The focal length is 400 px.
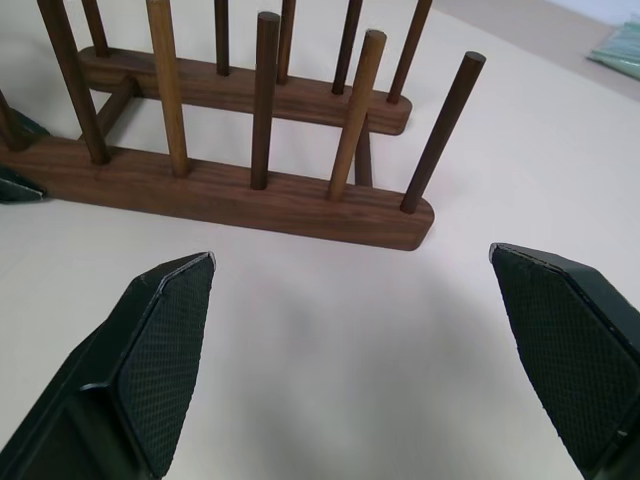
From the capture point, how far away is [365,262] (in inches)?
7.66

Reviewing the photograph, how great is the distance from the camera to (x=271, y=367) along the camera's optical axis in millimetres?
150

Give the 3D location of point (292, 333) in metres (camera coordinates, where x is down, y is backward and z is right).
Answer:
(0.039, -0.162, -0.009)

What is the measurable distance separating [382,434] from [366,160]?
0.473 feet

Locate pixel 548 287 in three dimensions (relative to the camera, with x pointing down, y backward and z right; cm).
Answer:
(1.0, -7.8, 4.7)

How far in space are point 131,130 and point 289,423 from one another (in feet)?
0.610

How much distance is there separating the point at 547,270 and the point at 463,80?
9.3 centimetres

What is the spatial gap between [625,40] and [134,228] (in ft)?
1.779

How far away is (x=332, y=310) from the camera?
0.569ft

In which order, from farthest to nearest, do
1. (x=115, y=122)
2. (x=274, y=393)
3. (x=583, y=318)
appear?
(x=115, y=122) > (x=274, y=393) > (x=583, y=318)

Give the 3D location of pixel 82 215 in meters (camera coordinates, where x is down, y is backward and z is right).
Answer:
(-0.011, -0.185, -0.110)

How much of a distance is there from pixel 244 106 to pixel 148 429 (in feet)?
0.731

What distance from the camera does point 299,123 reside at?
0.264 metres

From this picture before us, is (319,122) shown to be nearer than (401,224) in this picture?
No

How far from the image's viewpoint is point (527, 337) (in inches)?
3.41

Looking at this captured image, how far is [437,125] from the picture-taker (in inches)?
6.36

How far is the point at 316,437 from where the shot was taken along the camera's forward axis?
0.137m

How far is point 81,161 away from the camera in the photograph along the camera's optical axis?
7.15 inches

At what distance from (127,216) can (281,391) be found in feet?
0.367

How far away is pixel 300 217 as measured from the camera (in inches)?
7.51

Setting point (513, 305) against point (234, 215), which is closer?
point (513, 305)

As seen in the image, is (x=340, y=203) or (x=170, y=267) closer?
(x=170, y=267)

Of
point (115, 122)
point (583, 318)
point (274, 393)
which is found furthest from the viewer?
point (115, 122)
